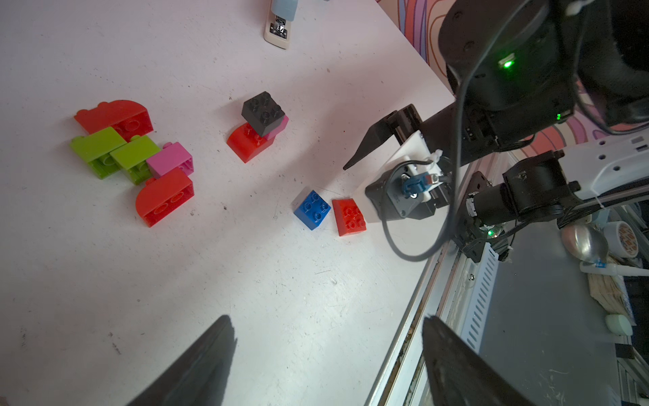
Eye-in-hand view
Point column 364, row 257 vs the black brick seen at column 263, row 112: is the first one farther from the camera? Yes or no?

yes

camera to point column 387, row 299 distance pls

about 29.6 cm

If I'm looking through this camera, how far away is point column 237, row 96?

about 29.9 cm

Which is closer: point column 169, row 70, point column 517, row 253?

point column 169, row 70

